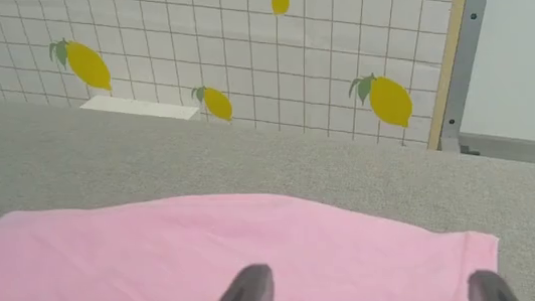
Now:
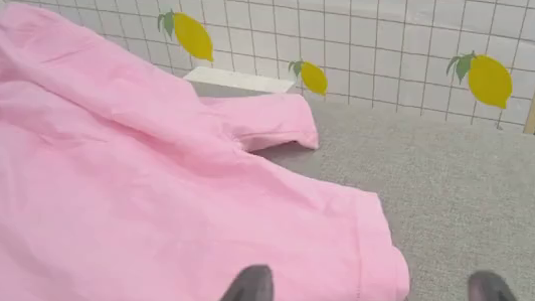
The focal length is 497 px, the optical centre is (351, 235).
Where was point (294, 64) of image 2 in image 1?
[196, 91]
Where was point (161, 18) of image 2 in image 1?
[53, 47]
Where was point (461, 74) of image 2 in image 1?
[362, 96]
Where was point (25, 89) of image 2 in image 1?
moved
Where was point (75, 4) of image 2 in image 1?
out of view
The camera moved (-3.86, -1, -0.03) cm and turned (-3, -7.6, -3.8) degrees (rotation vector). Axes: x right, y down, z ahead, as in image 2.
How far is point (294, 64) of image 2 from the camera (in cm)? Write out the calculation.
Match in image 1: (196, 91)
Lens distortion: small
With the camera's turn undone = (196, 91) rotated by (3, 7.6, 3.8) degrees = (274, 59)
Shift in x = 274 − 294 = -20 px
Pixels from centre = 274 − 351 = -77 px
Depth = (focal length × move right − pixels from centre × move ahead) / shift = (497 × (-3.86) − (-77) × (-0.03)) / (-20) = (-1918.42 − 2.31) / (-20) = -1920.73 / (-20) = 96.0 cm
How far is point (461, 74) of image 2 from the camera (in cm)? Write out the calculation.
Match in image 1: (362, 96)
Lens distortion: small
With the camera's turn undone = (362, 96) rotated by (3, 7.6, 3.8) degrees = (440, 69)
Shift in x = 440 − 461 = -21 px
Pixels from centre = 440 − 351 = 89 px
Depth = (focal length × move right − pixels from centre × move ahead) / shift = (497 × (-3.86) − 89 × (-0.03)) / (-21) = (-1918.42 − (-2.67)) / (-21) = -1915.75 / (-21) = 91.2 cm
